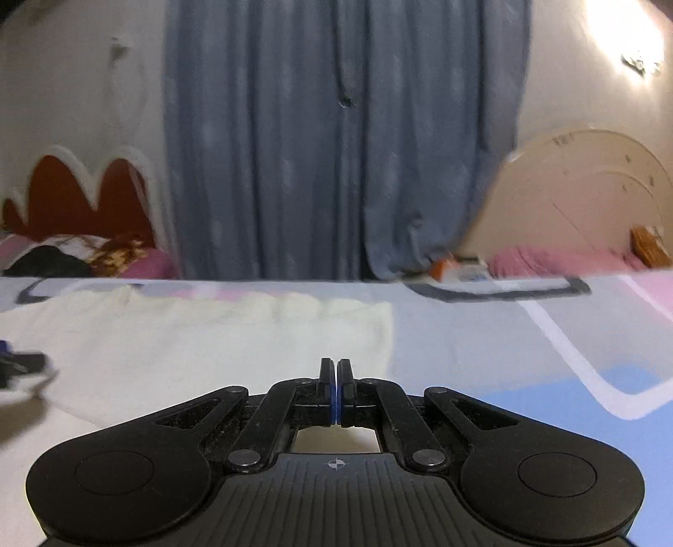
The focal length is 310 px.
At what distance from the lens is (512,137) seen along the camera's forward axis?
0.901 metres

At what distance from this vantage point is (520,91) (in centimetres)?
79.7

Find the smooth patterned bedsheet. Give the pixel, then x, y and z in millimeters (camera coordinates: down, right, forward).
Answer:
[525, 336], at (42, 172, 242)

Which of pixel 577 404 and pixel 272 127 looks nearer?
pixel 577 404

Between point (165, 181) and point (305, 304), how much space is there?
114.9 cm

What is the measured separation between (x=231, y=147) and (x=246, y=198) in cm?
20.1

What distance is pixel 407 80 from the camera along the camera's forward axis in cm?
86.7

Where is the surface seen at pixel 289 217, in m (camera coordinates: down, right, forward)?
(-0.275, -0.177, 1.141)

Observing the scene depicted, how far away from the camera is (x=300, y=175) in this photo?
3.551 ft

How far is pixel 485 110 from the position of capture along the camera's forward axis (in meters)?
0.865

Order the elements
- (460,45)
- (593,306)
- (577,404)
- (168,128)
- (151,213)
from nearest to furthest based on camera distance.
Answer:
(577,404)
(593,306)
(460,45)
(168,128)
(151,213)

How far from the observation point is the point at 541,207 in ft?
3.514

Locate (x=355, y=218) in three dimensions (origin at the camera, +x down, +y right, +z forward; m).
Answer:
(-0.269, 0.073, 1.134)

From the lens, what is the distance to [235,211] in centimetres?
110.0

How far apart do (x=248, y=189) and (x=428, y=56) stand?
816 mm

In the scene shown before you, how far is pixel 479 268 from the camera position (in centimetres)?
117.1

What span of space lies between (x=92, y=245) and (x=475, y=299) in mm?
1332

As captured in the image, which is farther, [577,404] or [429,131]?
[429,131]
